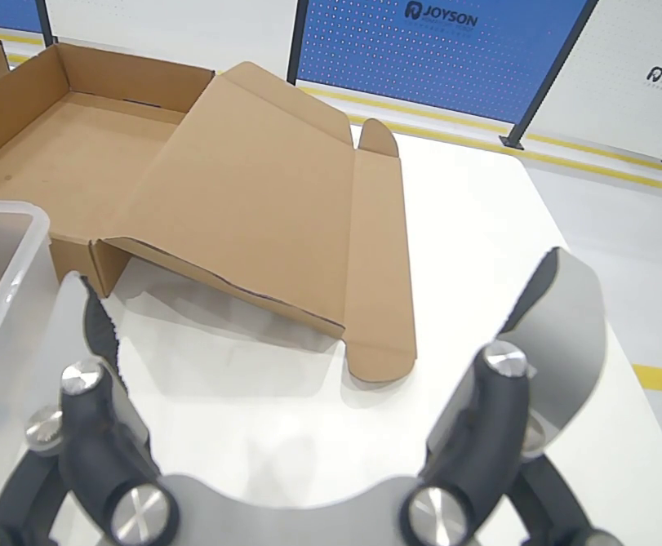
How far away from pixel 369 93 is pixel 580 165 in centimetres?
133.9

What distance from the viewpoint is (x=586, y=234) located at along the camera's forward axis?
190.9cm

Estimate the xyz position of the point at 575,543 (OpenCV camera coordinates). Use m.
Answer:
(0.041, 0.046, 0.068)

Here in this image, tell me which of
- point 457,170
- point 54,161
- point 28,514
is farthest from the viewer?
point 457,170

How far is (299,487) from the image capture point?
25.4 centimetres

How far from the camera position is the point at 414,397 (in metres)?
0.31

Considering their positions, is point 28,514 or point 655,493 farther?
point 655,493

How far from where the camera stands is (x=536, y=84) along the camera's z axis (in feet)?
7.31

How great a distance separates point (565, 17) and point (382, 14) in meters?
0.93

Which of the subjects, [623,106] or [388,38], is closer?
[388,38]

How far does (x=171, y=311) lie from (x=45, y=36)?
2.72 metres

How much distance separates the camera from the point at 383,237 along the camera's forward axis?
0.42 meters

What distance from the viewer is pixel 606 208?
2.11 metres

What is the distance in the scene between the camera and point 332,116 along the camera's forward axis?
20.74 inches

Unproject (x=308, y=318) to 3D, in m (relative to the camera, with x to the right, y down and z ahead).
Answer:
(-0.017, 0.035, 0.295)

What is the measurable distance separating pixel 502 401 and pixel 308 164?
40.1 centimetres

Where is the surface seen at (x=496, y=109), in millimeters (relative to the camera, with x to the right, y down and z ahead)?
(997, -977, 2365)

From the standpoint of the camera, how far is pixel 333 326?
0.30m

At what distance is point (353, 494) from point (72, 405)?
23.0 centimetres

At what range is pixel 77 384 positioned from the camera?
2.97 inches

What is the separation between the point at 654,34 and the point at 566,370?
2.78m

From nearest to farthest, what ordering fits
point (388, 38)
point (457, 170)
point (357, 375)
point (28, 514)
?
point (28, 514)
point (357, 375)
point (457, 170)
point (388, 38)
